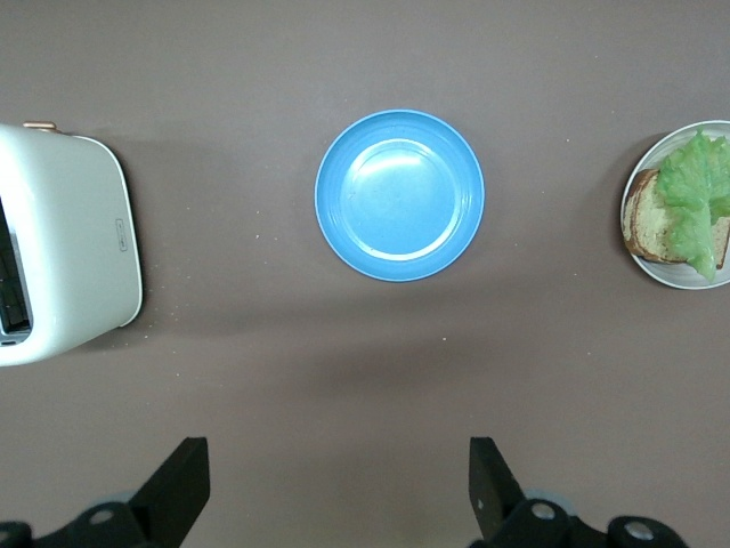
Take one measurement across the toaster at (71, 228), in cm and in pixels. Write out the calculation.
True size: about 22.0 cm
Edges: (71, 136), (71, 347)
Apparent size = 347 - 136 = 211 px
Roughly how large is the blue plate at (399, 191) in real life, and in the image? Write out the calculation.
True size: about 19.8 cm
Edges: (339, 256), (459, 135)
Apparent size = sqrt((459 - 339)^2 + (256 - 135)^2) = 170 px
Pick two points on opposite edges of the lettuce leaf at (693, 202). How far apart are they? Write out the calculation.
True size: about 14.5 cm
Edges: (693, 137), (693, 267)
Apparent size = 267 - 137 = 130 px
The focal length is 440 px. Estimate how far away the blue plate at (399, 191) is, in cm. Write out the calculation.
Distance from the camera = focal length * true size / apparent size = 440 * 19.8 / 170 = 51.2 cm
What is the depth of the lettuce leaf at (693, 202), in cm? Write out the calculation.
Distance from the camera = focal length * true size / apparent size = 440 * 14.5 / 130 = 49.1 cm
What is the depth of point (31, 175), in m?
0.385
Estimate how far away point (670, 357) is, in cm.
57.7
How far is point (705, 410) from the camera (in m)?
0.589
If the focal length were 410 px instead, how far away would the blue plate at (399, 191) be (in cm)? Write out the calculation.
Distance from the camera = focal length * true size / apparent size = 410 * 19.8 / 170 = 47.8 cm
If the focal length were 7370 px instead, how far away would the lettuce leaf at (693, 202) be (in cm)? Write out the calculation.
Distance from the camera = focal length * true size / apparent size = 7370 * 14.5 / 130 = 822.0 cm
